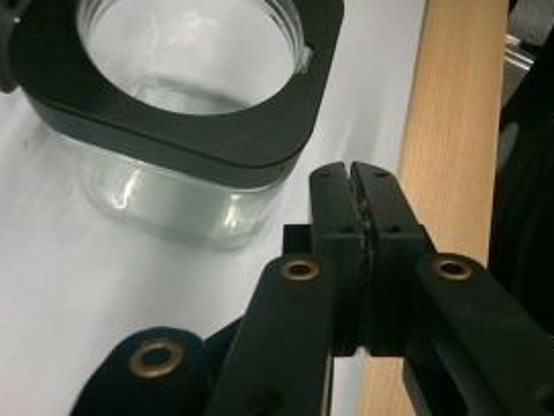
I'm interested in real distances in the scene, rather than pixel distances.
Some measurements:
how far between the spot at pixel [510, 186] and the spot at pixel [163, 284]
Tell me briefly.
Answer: approx 21.9 centimetres
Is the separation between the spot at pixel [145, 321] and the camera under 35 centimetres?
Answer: Yep
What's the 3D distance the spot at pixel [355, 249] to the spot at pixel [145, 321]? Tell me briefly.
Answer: roughly 12.6 centimetres
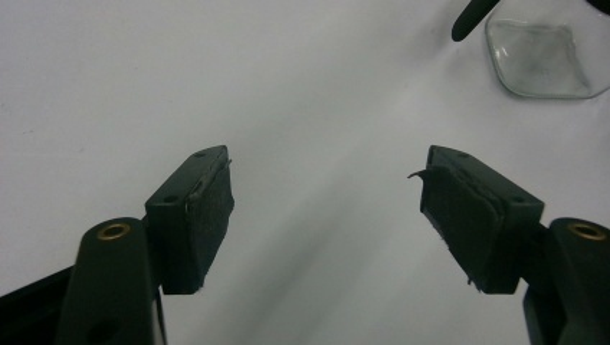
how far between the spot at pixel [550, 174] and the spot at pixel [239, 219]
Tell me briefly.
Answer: approx 18.9 centimetres
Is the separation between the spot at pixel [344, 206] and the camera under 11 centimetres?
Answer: Nope
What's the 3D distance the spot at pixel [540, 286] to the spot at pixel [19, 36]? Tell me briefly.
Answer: roughly 28.9 centimetres
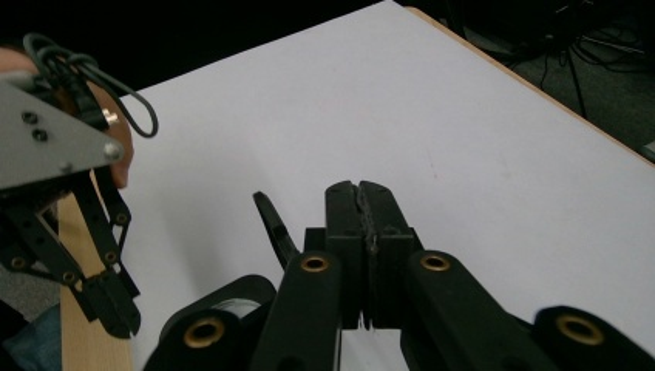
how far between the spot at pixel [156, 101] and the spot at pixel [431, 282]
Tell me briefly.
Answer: approx 47.9 centimetres
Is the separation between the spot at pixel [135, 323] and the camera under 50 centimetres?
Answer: Yep
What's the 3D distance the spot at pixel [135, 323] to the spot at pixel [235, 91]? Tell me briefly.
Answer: roughly 33.0 centimetres
